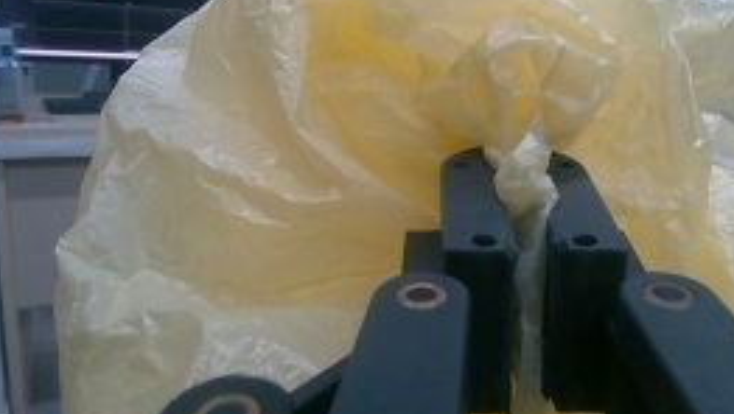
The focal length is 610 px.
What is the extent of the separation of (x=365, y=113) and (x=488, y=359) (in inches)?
2.37

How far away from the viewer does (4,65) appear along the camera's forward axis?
1372 millimetres

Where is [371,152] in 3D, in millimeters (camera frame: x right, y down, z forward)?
(1, -11, 125)

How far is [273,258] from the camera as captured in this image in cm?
12.1

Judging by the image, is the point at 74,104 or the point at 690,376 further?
the point at 74,104

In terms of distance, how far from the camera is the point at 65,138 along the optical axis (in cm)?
140.1

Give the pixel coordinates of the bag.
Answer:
(312, 177)

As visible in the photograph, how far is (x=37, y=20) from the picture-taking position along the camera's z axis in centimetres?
165.2

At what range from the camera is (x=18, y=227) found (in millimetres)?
1442

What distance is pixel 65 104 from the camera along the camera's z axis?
4.728 ft

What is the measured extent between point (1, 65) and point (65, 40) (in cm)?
35.2

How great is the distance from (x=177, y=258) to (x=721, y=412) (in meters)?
0.099

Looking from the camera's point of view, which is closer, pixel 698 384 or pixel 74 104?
pixel 698 384

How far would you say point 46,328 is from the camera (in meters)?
1.881

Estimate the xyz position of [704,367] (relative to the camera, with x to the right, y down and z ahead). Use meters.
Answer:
(0.034, 0.016, 0.058)

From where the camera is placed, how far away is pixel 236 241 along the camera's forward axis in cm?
12.1

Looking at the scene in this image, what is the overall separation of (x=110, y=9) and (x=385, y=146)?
1801 mm
